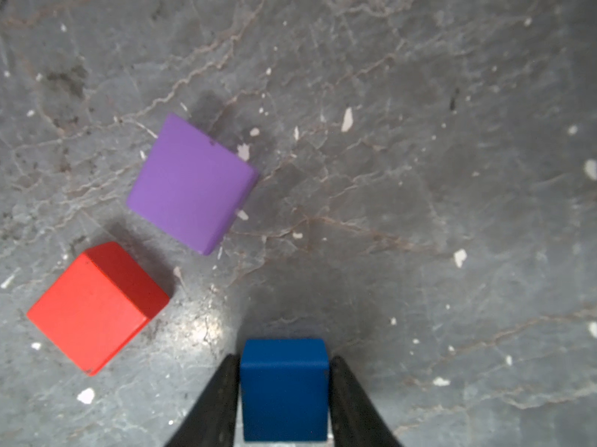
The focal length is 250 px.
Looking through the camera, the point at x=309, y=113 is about 0.08 m away.
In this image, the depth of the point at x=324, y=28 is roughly 0.08 m.
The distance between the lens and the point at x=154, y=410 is 0.10 m.
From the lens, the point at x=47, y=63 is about 0.08 m away.
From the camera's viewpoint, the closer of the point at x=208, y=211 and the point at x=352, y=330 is the point at x=208, y=211.
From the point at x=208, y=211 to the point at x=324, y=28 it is 0.07 m.
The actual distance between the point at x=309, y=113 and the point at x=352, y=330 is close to 0.08 m.
